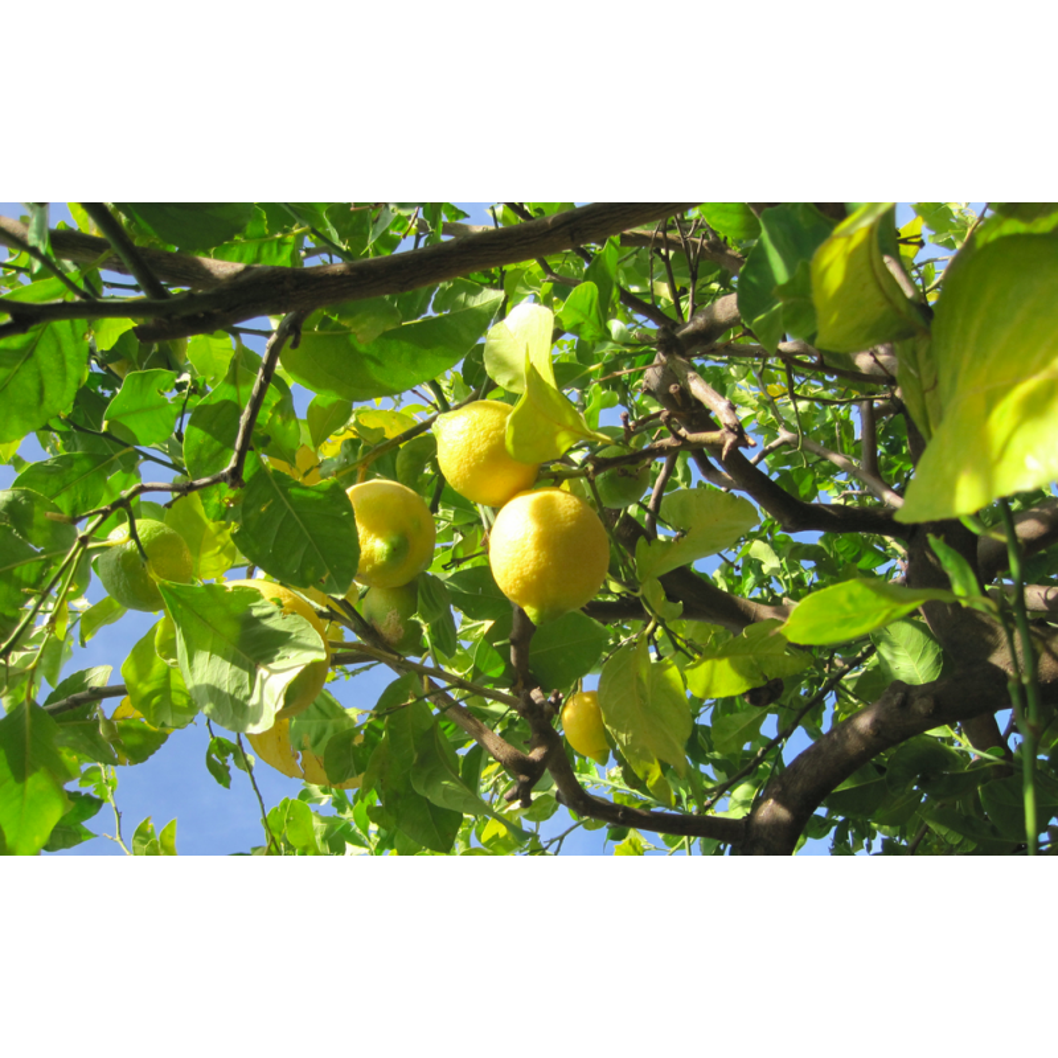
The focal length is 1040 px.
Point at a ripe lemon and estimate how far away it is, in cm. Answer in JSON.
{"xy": [548, 553], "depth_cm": 61.6}
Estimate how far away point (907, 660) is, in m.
0.882
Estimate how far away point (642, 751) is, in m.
0.704
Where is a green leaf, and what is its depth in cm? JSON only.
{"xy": [388, 355], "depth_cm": 65.7}
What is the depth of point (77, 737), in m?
0.871
